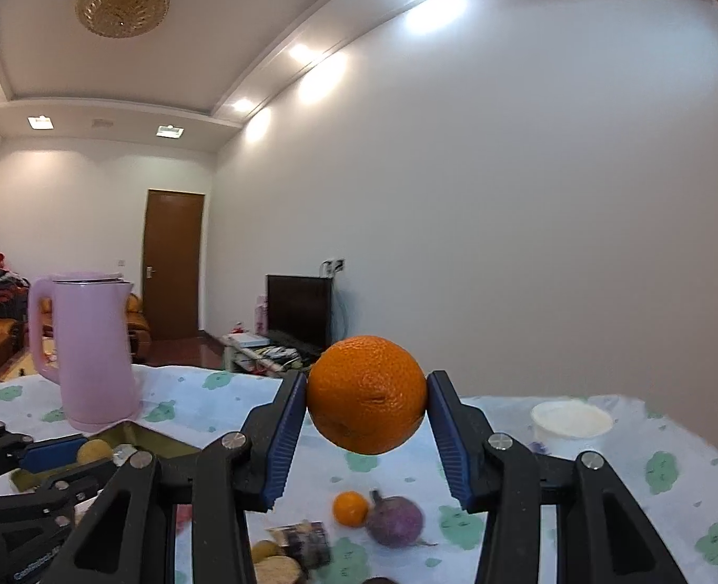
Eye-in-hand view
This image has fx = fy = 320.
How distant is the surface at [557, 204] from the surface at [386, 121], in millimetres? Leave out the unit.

1113

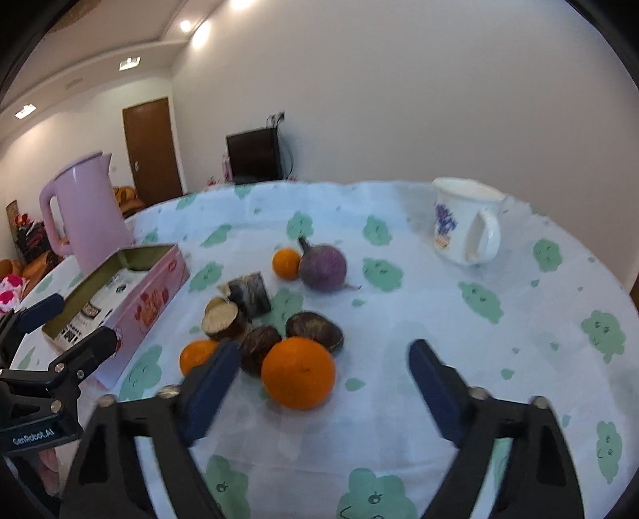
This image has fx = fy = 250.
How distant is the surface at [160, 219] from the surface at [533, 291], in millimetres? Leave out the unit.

641

